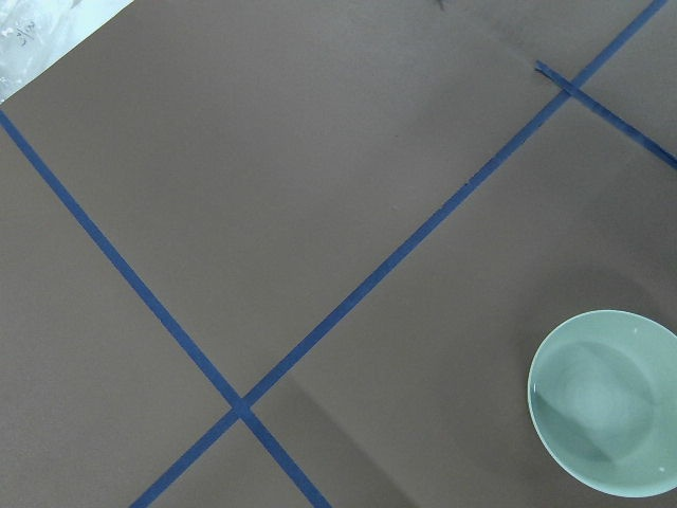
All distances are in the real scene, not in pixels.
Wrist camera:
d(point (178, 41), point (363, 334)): 35.0 centimetres
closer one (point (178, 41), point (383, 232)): point (383, 232)
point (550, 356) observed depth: 37.6 centimetres
